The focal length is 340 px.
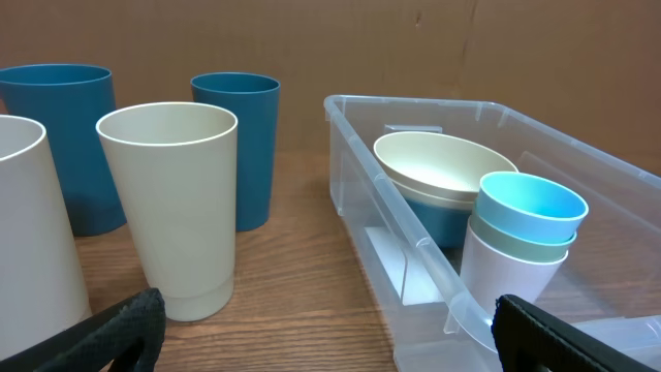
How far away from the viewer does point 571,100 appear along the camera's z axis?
2.255 feet

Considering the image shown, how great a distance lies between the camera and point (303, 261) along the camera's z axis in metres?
0.363

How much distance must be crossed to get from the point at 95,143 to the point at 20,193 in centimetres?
17.4

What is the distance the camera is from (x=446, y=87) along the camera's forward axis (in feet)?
2.042

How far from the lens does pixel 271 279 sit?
0.336 m

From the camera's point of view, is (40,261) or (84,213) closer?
(40,261)

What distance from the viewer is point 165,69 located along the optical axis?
0.522 meters

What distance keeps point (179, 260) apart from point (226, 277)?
0.171 feet

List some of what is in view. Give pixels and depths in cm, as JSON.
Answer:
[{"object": "cream cup", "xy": [176, 207], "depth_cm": 21.9}, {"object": "container", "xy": [413, 101], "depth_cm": 47.4}]

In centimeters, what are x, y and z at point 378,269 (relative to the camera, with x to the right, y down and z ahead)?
(4.2, 7.4, 30.3)

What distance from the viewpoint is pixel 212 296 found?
27.9 centimetres

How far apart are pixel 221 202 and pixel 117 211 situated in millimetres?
207

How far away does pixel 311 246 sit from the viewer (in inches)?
15.23

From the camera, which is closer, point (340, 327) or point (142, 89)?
point (340, 327)

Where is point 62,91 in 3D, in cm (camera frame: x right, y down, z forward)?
(-23.2, -8.2, 28.6)

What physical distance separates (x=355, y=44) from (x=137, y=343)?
555 mm

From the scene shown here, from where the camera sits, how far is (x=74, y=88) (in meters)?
0.290

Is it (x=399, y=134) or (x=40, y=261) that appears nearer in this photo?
(x=40, y=261)
